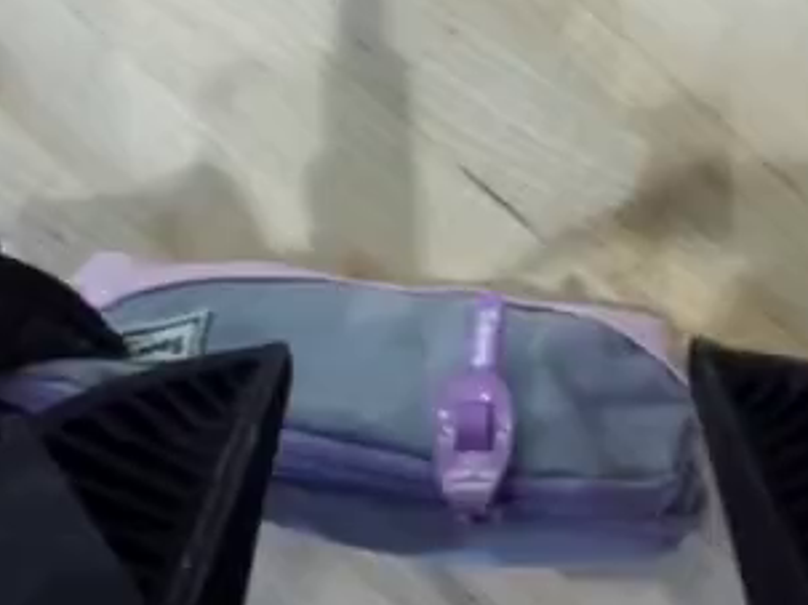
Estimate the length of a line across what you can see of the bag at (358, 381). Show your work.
Actual span ~ 7.0 cm
Endpoints: (339, 538), (371, 284)
Span in the image = sqrt((371 - 339)**2 + (538 - 284)**2) = 256 px
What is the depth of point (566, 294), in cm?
32.7
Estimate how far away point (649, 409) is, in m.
0.25
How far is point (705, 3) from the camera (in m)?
0.31
